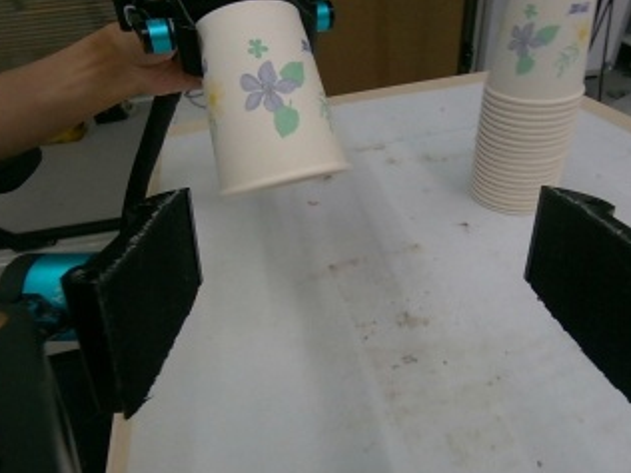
Is it the surface at (482,284) or the surface at (306,392) that's closer to the camera?

surface at (306,392)

So which is further, the surface at (288,196) or the surface at (386,326)?

surface at (288,196)

If I drew a straight line from the surface at (306,392) to the surface at (344,22), how long would it be? (Unit: centimeters) A rough figure will do.

148

Depth of the surface at (344,22) from the viewer? (Unit: centimeters) A rough figure will do.

148

The surface at (278,144) or the surface at (130,124), which one's closer?

surface at (278,144)

How much distance lies between the surface at (130,124) and the surface at (278,144), point to point? (Unit: centimeters) A rough figure will do.

299

